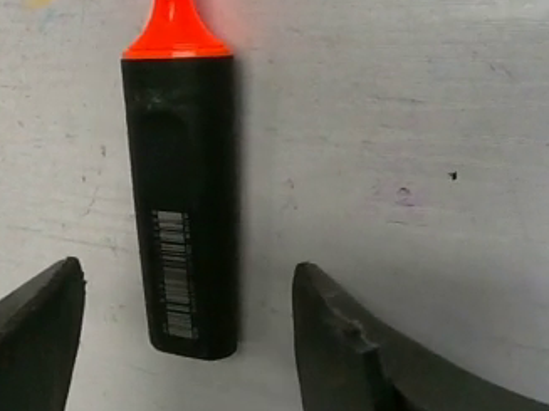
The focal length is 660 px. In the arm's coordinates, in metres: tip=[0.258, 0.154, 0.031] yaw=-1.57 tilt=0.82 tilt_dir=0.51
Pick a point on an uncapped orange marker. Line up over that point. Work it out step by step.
Uncapped orange marker: at (183, 215)
Where the gripper would land: (199, 272)
Offset right in the picture ~ -0.003 m
Offset up in the picture ~ 0.014 m
Picture right, in the arm's axes = (cos(yaw), sin(yaw)) = (cos(-1.57), sin(-1.57)) = (0.001, -1.000)
Picture up, in the arm's axes = (-sin(yaw), cos(yaw)) = (1.000, 0.001)
Move = offset right * picture right + offset up * picture up = -0.003 * (0.001, -1.000) + 0.014 * (1.000, 0.001) = (0.014, 0.003) m
Goal = tip + move = (0.258, 0.154) + (0.014, 0.003) = (0.272, 0.157) m
Length of the move = sqrt(0.014**2 + 0.003**2) = 0.014 m
Already lined up (within 0.02 m)? 0.014 < 0.02, so yes
